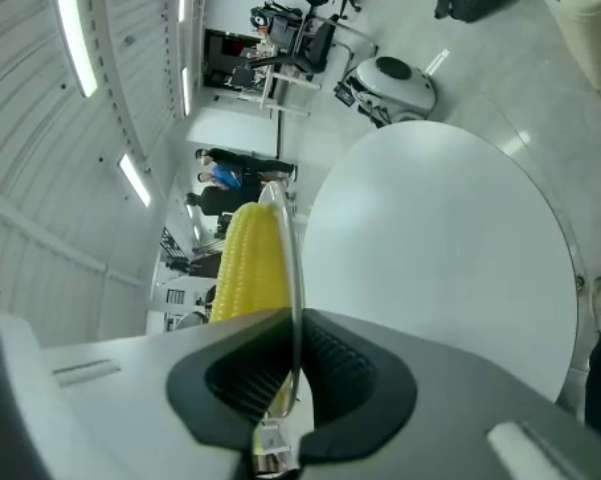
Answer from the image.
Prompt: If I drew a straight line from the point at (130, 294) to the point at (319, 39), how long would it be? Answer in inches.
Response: 187.6 in

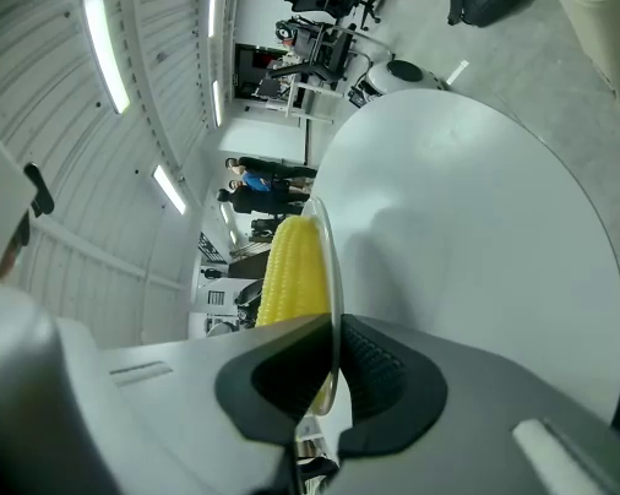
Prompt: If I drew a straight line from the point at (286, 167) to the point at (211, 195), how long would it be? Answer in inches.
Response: 121.8 in

